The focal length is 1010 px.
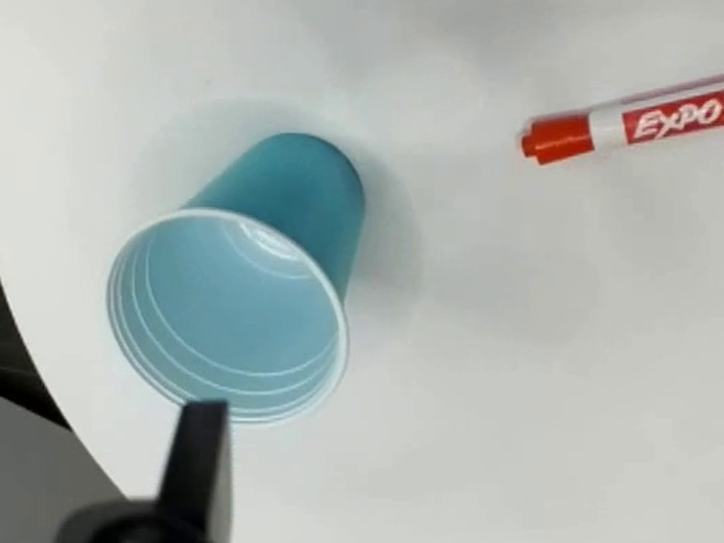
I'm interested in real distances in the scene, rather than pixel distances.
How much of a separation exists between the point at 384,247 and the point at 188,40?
128mm

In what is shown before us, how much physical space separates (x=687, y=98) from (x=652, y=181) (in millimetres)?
44

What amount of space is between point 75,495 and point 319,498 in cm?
84.5

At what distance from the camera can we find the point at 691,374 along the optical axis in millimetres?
480

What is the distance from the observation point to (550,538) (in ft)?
1.787

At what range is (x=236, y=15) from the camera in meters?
0.432

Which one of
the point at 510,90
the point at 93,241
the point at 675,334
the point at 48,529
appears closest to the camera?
the point at 510,90

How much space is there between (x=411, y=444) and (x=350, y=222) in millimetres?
153

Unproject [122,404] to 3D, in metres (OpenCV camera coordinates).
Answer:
(-0.134, 0.074, 0.553)

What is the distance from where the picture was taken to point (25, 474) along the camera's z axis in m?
1.292

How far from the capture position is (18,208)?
49.9 centimetres

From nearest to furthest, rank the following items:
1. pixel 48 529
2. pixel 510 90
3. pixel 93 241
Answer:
pixel 510 90 < pixel 93 241 < pixel 48 529

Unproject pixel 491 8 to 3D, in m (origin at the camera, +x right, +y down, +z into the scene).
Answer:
(0.051, -0.105, 0.414)

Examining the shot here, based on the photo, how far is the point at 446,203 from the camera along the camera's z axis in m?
0.459

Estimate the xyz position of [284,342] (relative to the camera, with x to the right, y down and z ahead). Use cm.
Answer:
(-3.2, 3.0, 41.7)

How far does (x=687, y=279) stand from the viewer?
0.457 metres

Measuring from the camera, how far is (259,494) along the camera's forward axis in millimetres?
567

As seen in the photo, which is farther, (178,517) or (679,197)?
(679,197)

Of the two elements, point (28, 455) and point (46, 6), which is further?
point (28, 455)

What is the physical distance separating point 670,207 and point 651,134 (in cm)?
4.4

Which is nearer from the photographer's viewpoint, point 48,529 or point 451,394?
point 451,394

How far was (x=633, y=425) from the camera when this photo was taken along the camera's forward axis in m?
0.500

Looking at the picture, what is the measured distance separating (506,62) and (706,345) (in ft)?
0.532
